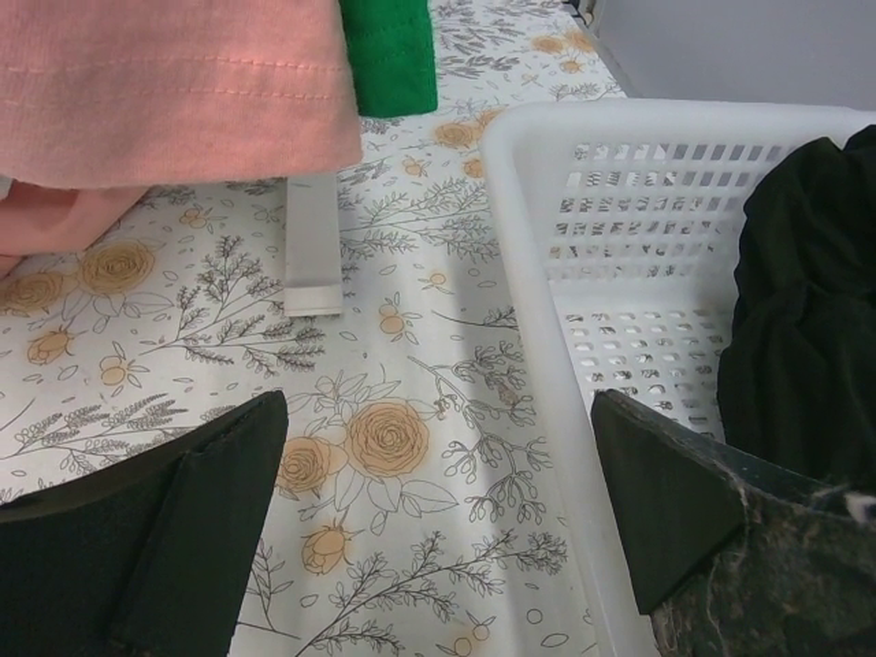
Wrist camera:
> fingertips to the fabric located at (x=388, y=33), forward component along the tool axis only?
Around 2.3 in
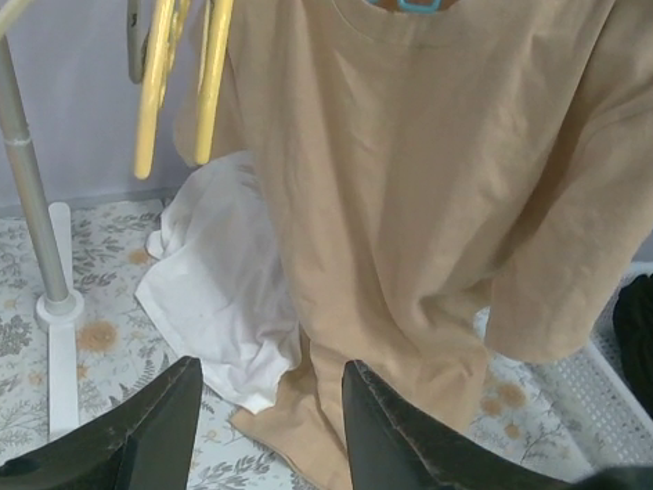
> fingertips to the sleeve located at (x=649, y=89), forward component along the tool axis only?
Around 8.5 in
